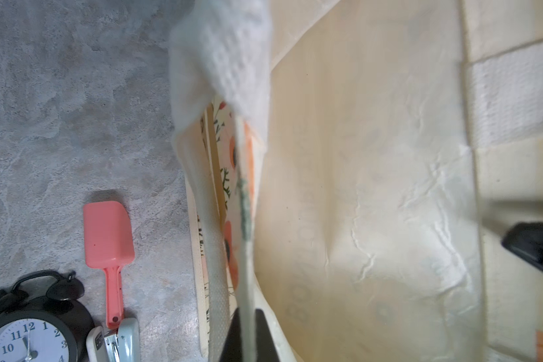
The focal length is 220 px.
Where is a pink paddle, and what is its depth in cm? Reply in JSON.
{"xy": [108, 244], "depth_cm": 26.7}
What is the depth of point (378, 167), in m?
0.221
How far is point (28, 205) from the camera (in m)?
0.281
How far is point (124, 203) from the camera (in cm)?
30.1
